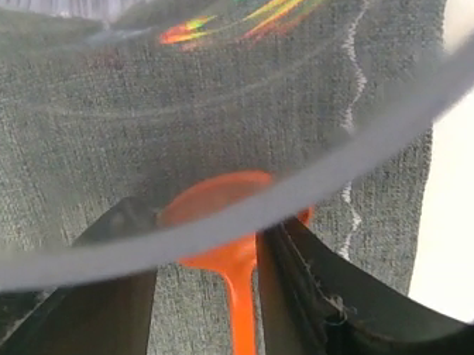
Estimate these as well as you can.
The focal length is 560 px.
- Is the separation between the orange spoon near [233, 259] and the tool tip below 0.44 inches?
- no
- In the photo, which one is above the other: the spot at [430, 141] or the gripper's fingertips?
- the spot at [430, 141]
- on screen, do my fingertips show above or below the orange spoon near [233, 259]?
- above
